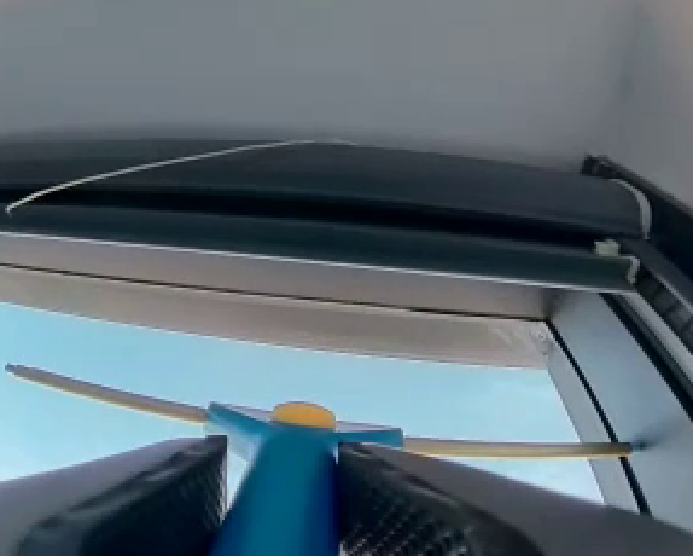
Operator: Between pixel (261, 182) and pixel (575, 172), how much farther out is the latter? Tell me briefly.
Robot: 3.4 in more distance.
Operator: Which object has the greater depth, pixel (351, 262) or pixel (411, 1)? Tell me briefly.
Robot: I think pixel (411, 1).
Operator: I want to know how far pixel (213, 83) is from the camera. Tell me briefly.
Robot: Somewhere near 8.9 in.
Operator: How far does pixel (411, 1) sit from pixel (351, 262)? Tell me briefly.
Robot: Somewhere around 7.0 in.
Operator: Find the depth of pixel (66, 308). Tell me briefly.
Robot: Looks like 10.7 in.
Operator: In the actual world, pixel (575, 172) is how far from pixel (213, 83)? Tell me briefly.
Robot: Somewhere around 11.3 in.
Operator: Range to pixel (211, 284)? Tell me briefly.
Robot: Pixel (211, 284) sits about 9.8 in away.
